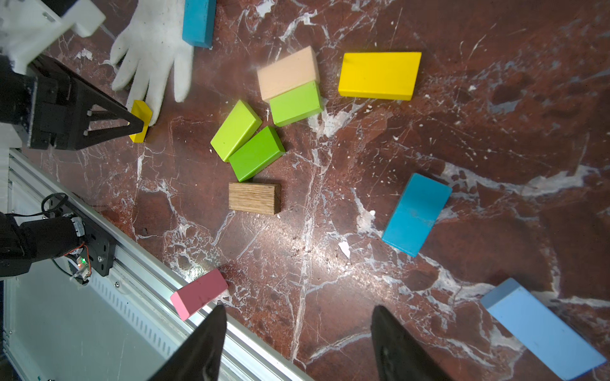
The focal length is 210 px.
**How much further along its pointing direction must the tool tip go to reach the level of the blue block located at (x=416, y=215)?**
86mm from the fingertips.

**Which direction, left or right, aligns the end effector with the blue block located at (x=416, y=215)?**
Right, judging by the image.

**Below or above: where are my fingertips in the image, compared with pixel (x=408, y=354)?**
The fingertips appear above pixel (x=408, y=354) in the image.

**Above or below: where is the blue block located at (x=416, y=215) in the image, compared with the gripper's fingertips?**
In the image, the blue block located at (x=416, y=215) is above the gripper's fingertips.

